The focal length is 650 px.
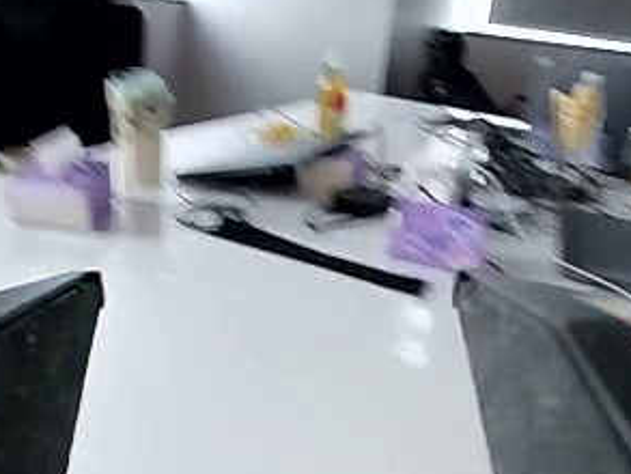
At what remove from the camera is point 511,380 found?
0.269ft

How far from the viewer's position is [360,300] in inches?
26.68

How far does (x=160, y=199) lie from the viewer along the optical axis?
87.0cm

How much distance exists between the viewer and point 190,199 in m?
0.882

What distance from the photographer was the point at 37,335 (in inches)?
3.17

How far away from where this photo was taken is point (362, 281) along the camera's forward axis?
0.718 meters

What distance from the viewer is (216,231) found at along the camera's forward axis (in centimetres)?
79.3

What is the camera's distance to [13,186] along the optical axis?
730mm

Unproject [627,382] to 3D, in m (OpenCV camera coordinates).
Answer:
(0.031, 0.015, 0.066)

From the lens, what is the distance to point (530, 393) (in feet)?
0.251
